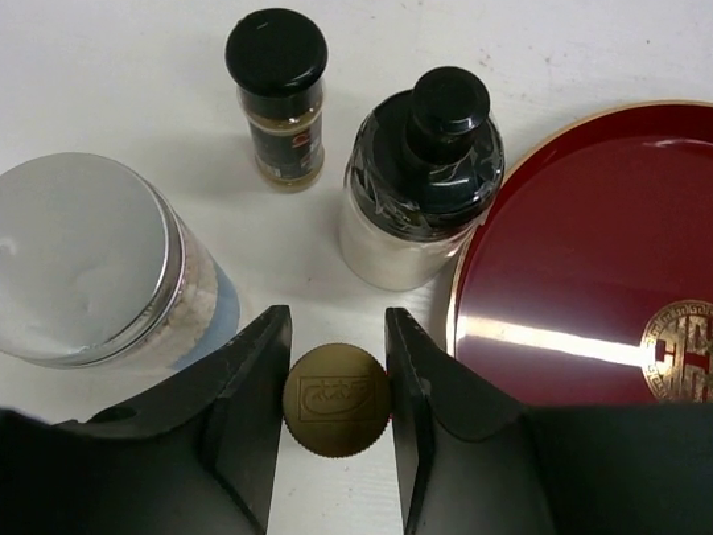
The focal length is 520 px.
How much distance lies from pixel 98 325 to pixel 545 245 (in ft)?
0.809

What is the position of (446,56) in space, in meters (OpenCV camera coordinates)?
(0.058, -0.136, 0.329)

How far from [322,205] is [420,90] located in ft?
0.471

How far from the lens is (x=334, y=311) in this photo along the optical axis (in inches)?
11.22

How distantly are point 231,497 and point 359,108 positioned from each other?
0.270 metres

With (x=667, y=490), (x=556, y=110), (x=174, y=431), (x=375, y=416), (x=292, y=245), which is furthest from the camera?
(x=556, y=110)

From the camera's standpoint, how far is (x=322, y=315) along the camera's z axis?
284mm

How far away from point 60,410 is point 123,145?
0.150 metres

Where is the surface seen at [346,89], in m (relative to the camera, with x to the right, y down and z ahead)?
(-0.006, -0.111, 0.318)

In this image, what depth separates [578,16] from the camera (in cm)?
34.5

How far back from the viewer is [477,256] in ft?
0.955

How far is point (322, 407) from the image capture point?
127mm

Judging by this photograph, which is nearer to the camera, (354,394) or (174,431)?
(174,431)

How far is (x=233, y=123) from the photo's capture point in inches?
12.11

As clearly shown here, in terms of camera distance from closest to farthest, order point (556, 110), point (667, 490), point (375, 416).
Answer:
1. point (667, 490)
2. point (375, 416)
3. point (556, 110)

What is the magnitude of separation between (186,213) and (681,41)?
0.345 metres

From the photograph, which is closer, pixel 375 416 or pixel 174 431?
pixel 174 431

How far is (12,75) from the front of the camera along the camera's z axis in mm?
305

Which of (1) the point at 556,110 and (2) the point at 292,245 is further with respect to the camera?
(1) the point at 556,110

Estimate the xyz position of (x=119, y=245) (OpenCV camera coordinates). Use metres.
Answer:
(-0.063, -0.006, 0.135)

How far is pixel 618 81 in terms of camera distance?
0.334m

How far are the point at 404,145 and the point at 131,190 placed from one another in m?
0.091

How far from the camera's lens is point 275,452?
12.3 centimetres
